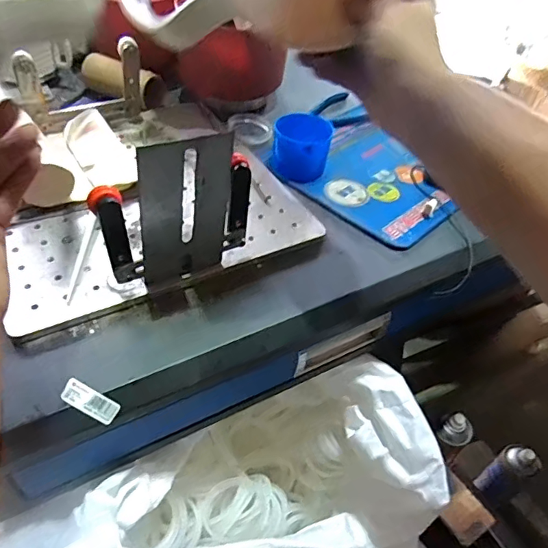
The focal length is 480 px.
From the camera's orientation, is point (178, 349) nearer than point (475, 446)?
Yes

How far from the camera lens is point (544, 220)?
0.267 meters

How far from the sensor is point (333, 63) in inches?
13.93

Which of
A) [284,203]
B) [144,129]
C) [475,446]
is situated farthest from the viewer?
[475,446]

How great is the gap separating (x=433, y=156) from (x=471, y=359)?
0.903 m

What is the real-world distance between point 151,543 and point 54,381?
210 mm

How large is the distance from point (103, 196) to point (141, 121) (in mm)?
283

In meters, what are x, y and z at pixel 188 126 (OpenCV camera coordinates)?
(-0.104, -0.177, 0.589)

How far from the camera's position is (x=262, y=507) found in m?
0.447

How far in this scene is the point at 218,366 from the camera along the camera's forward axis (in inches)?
14.58

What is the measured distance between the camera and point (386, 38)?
309 millimetres

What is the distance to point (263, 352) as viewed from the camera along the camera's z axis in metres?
0.383

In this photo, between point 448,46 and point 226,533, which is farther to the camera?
point 448,46

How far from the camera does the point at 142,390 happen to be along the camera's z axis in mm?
350

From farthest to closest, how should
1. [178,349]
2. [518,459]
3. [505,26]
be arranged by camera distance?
[505,26], [518,459], [178,349]

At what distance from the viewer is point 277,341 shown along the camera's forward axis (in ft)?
1.296

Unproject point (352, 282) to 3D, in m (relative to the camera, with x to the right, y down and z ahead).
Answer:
(0.070, 0.009, 0.436)

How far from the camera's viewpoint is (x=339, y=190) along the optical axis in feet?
1.761

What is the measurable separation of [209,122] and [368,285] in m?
0.303

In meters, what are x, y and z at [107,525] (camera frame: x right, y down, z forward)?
(-0.111, 0.167, 0.303)

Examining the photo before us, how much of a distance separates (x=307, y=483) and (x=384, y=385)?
0.146 metres

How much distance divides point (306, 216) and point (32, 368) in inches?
11.35

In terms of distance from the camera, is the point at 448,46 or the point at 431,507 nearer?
the point at 431,507
